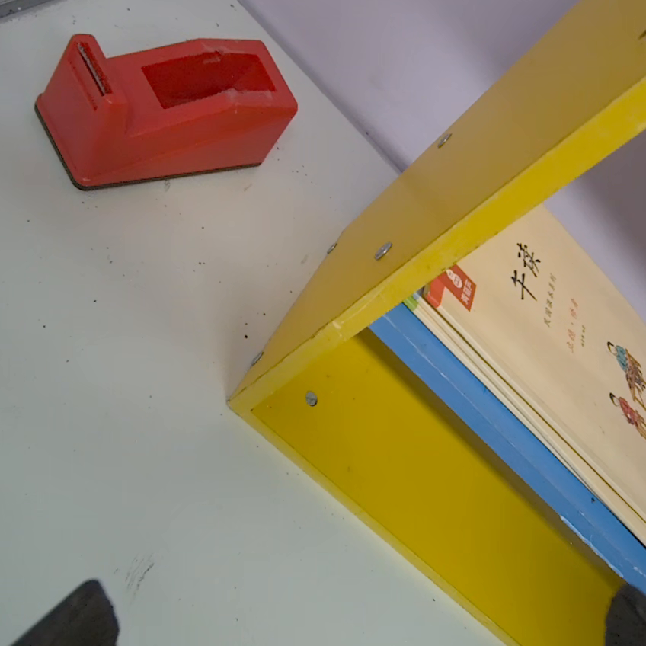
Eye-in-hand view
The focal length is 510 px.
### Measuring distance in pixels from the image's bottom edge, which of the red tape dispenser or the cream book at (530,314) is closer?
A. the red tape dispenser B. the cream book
B.

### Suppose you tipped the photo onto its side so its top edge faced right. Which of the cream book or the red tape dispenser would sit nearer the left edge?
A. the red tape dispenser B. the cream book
B.

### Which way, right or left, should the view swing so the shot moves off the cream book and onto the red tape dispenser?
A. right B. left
B.

